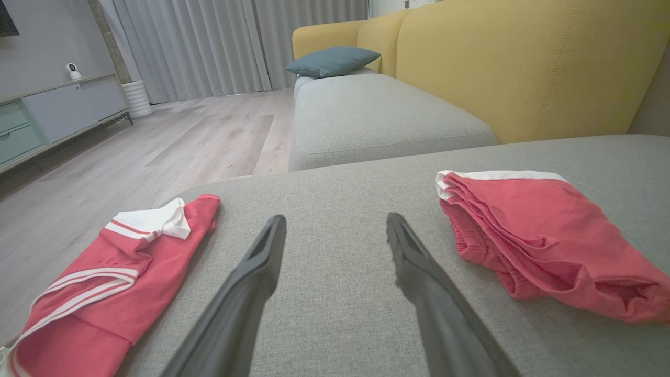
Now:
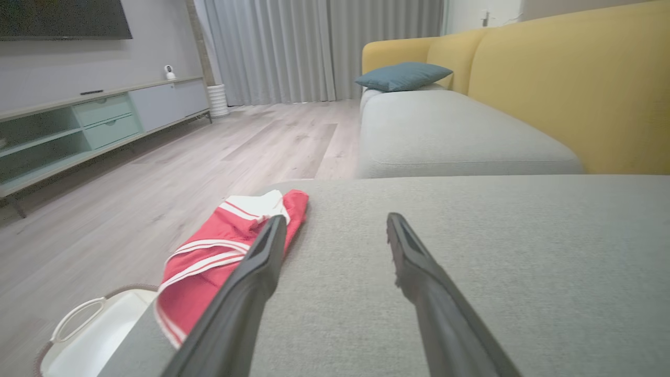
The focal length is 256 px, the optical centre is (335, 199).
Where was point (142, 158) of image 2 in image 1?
[51, 174]
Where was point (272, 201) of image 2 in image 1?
[169, 212]
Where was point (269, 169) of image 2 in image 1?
[202, 170]
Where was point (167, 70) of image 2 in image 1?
[70, 69]
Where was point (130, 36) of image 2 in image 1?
[16, 32]
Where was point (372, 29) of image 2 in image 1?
[301, 14]
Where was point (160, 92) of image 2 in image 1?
[63, 95]
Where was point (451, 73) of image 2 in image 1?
[379, 56]
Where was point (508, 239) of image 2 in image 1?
[419, 220]
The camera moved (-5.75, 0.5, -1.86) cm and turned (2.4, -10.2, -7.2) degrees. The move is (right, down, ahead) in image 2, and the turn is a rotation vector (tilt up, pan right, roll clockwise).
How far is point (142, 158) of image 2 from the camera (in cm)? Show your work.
Same point in image 1: (51, 174)
Lens distortion: too large to triangulate
Depth ≈ 196.5 cm
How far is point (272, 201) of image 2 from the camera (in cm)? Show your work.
Same point in image 1: (169, 212)
Lens distortion: small
With the camera's turn undone = (169, 212) rotated by (-2.4, 10.2, 7.2) degrees = (226, 205)
Disparity in x = 226 − 272 = -46 px
Pixels from centre = 226 − 335 = -109 px
Depth = (focal length × move right − pixels from centre × move ahead) / disparity = (256 × (-5.75) − (-109) × (-1.86)) / (-46) = (-1472 − 202.74) / (-46) = -1674.74 / (-46) = 36.4 cm
